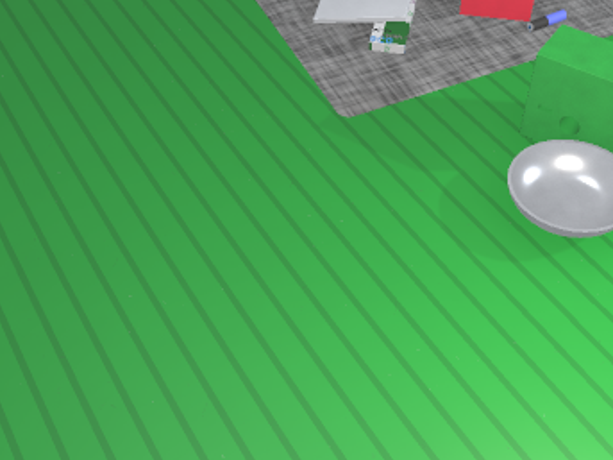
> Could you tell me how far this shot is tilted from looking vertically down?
About 43 degrees
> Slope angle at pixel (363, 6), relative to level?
About 8 degrees
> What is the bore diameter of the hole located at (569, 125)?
About 1.9cm
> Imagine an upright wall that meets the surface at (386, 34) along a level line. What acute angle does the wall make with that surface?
About 89 degrees
